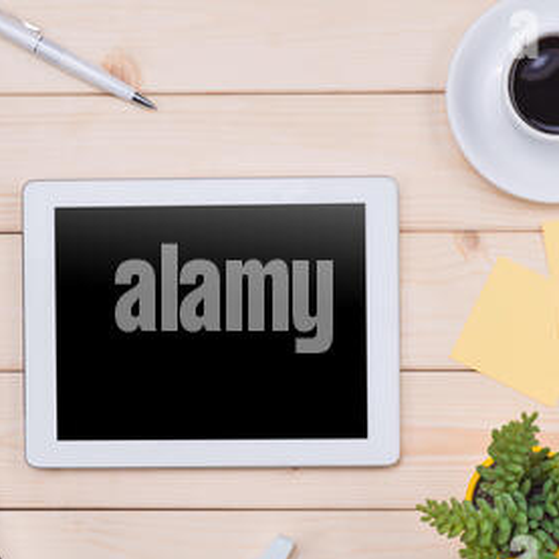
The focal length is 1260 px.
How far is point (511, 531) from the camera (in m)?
0.745
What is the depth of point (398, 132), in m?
0.810
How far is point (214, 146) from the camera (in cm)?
81.1
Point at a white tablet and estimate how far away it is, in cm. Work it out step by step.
Location: (210, 323)
Edge pixels: (25, 323), (396, 319)
Size in pixels = sqrt((396 - 25)**2 + (323 - 319)**2) = 371 px
True size ~ 23.5 cm
Distance = focal length * true size / size in pixels = 1260 * 23.5 / 371 = 79.8 cm
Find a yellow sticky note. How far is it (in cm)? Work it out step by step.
Location: (519, 336)
Edge pixels: (491, 273), (551, 404)
Size in pixels = sqrt((551 - 491)**2 + (404 - 273)**2) = 144 px
True size ~ 9.3 cm
Distance = focal length * true size / size in pixels = 1260 * 9.3 / 144 = 81.4 cm
